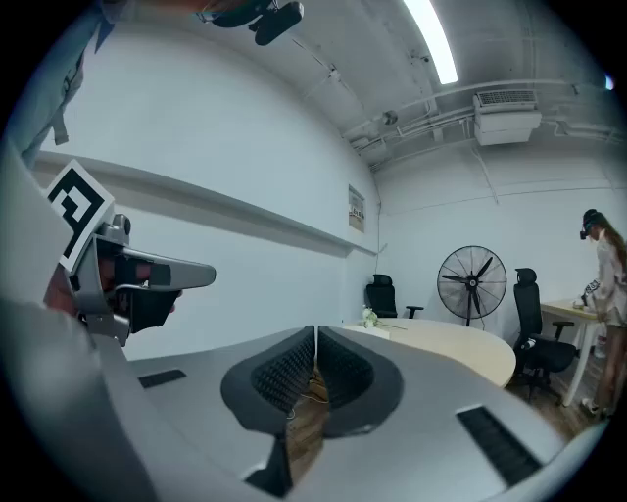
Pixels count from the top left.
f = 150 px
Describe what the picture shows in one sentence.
A fisheye view from a gripper shows a white-walled room with a pale rounded table, black office chairs, a large standing fan, another gripper with a black-and-white marker on the left, and a person standing at a table on the right.
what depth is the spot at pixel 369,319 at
0.92 m
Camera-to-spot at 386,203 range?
2.39 m
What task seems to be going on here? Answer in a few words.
Handling hand-held grippers in an office
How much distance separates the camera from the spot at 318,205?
1.34 m
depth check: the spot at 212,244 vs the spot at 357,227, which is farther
The spot at 357,227
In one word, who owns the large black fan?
Unknown
